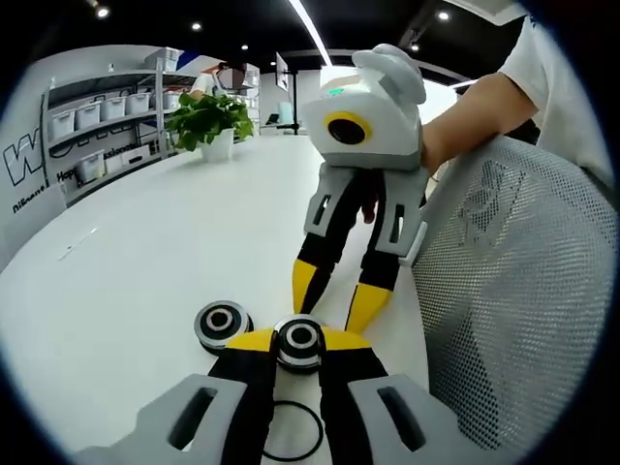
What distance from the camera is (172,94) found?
67.03 inches

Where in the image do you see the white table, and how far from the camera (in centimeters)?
(145,281), 17.5 centimeters

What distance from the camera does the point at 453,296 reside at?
0.15 metres

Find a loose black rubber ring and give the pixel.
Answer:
(291, 432)

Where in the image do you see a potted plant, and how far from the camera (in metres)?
[209, 118], 0.596 metres

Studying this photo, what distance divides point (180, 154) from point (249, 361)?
1384mm

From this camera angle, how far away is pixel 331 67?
4.20 m

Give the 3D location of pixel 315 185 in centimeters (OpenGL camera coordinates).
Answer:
(2.0, 11.1, -44.1)

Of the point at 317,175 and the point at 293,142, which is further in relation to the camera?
the point at 293,142

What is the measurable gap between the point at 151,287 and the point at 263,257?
0.442ft

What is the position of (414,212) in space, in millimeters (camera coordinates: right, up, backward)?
(71, 15, -120)

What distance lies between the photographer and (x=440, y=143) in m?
0.17

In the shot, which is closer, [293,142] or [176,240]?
[176,240]

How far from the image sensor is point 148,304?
5.87 inches

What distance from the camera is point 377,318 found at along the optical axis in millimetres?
156

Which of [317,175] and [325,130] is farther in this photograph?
[317,175]

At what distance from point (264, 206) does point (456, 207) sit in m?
0.29

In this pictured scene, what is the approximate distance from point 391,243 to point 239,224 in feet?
0.74

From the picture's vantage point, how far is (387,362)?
120 mm

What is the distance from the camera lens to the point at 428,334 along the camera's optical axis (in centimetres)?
15.2
